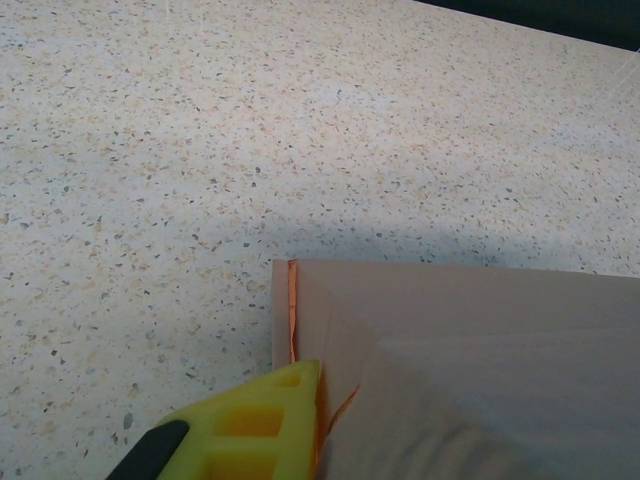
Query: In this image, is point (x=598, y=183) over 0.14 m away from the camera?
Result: Yes
